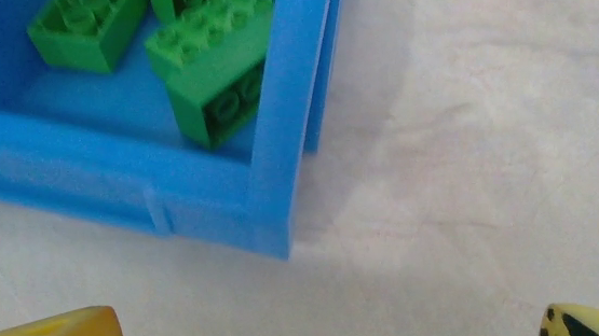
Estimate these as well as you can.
<question>how much to move the arm left or right and up or down so it lines up with the green legos @ (x=200, y=38)
In meters, please.</question>
<answer>0.060 to the left, 0.040 up</answer>
<question>distance camera the green legos @ (x=200, y=38)
In meters, please. Leave out the unit.</question>
<answer>0.196</answer>
